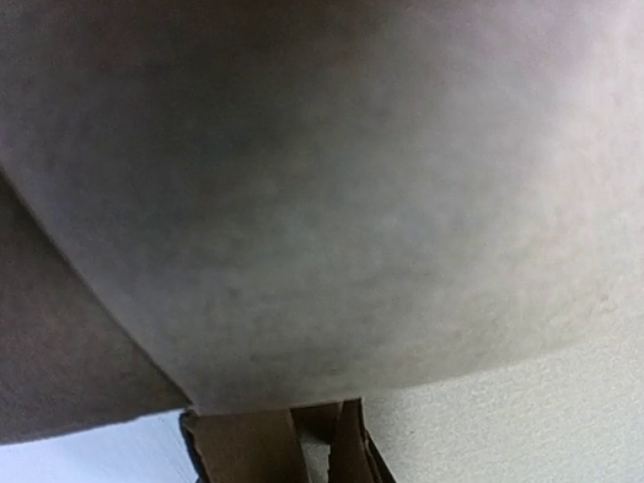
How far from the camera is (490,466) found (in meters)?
0.103

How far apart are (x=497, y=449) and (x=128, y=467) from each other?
4.25 inches

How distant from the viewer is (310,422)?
10.0cm

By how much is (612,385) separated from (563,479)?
0.112ft

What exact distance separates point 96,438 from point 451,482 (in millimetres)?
105

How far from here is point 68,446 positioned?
4.11 inches

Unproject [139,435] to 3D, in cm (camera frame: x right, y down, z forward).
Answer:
(-5.1, 5.6, 10.3)

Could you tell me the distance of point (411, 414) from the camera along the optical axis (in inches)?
3.98

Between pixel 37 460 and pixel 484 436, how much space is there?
142 mm

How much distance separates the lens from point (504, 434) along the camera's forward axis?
0.102 metres

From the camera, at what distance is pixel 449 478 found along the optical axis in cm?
10.4

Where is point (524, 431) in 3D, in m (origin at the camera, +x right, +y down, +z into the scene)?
(0.058, 0.055, 0.102)

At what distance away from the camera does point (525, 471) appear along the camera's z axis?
0.104 metres

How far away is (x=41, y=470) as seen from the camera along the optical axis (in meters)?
0.106

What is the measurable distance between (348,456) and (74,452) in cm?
8.8

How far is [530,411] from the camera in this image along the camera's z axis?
101 mm

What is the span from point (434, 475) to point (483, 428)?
19 mm

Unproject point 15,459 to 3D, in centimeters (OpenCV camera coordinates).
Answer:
(-10.6, 7.9, 10.6)
